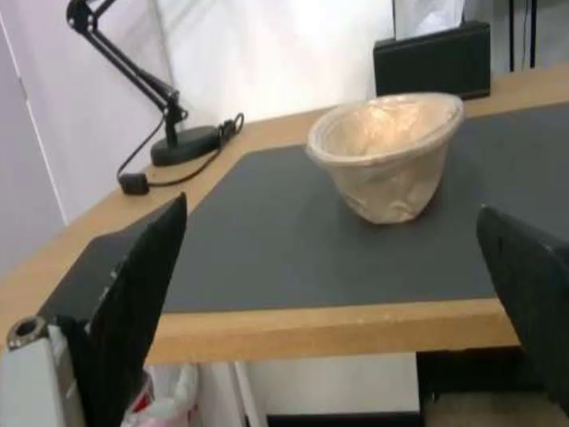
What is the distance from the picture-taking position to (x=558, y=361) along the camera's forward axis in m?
0.089

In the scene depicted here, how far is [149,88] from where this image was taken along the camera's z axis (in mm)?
780

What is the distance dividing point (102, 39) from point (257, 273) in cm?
60.2

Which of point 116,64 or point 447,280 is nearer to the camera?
point 447,280

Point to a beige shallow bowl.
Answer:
(386, 151)

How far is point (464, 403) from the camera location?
1.178 meters

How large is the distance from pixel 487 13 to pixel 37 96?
2560 millimetres

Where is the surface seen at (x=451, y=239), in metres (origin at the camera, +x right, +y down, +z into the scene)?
(0.146, 0.017, 0.332)

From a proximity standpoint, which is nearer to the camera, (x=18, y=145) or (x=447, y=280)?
(x=447, y=280)

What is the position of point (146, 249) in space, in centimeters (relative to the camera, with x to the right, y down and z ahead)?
(-3.6, 0.7, 10.2)

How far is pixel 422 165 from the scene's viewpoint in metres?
0.321

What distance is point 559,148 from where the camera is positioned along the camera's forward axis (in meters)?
0.426

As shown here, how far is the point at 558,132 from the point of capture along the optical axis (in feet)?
1.521

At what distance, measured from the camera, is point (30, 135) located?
104.1 cm

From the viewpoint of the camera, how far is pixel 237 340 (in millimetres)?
313

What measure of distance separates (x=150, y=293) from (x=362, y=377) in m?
1.114

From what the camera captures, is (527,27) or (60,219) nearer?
(60,219)

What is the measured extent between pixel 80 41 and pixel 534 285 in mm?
1093
